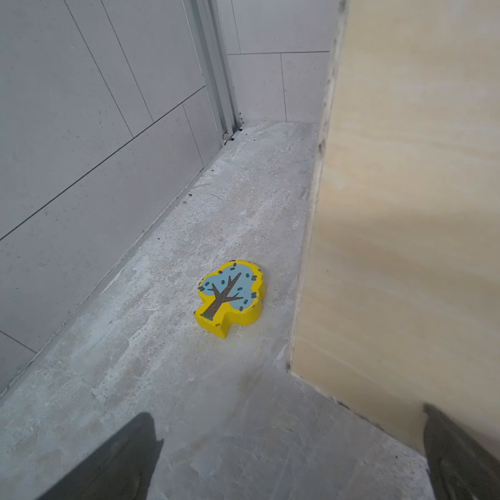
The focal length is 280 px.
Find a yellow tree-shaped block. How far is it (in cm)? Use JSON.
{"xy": [231, 290], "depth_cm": 20.1}
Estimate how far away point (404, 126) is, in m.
0.069
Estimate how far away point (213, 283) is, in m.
0.207
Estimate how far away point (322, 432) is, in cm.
15.0
